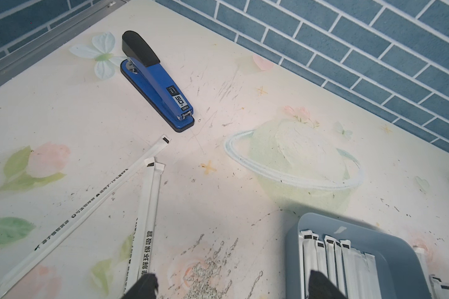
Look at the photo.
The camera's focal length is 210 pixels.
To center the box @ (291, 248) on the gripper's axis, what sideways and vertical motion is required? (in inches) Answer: right: 3.0 inches / down: 5.0 inches
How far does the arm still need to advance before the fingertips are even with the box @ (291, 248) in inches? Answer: 4.8 inches
